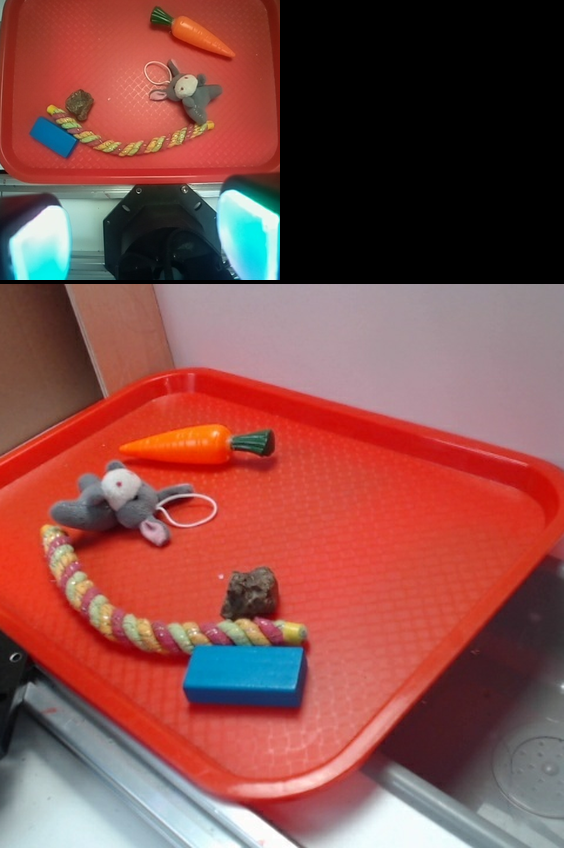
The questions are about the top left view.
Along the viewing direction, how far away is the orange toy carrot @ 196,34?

It's about 27.2 cm away.

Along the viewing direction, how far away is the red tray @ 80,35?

It's about 29.1 cm away.

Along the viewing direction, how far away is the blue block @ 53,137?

It's about 26.9 cm away.

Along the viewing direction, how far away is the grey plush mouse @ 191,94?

It's about 25.4 cm away.

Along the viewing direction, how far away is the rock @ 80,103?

It's about 25.9 cm away.

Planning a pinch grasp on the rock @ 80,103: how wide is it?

About 3.3 cm.

